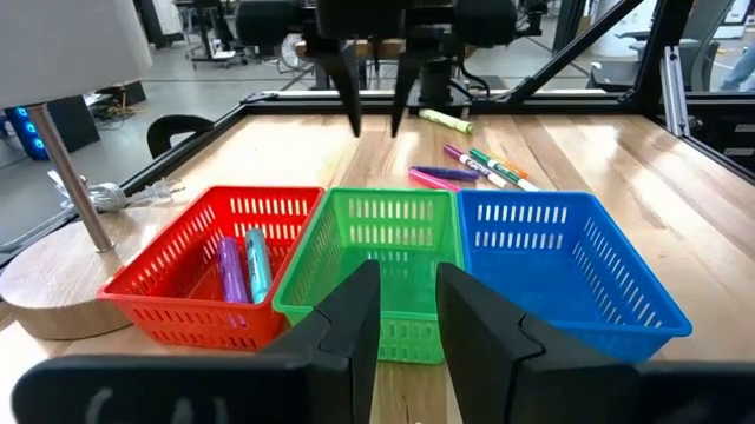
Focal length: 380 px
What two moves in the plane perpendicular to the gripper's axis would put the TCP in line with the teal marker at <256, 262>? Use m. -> 0.112m to the left; 0.087m down
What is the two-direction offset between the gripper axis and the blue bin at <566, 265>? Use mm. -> 150mm to the right; 98mm down
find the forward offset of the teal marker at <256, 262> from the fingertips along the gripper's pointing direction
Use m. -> roughly 0.183m
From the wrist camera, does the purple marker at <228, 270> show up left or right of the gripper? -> left
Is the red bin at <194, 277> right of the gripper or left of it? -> left
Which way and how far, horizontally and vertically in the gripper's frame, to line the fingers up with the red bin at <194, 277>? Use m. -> 0.172m to the left; 0.108m down
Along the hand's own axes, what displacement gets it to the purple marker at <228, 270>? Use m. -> 0.133m to the left; 0.091m down; 0.176m forward
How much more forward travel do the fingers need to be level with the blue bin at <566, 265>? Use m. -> roughly 0.198m
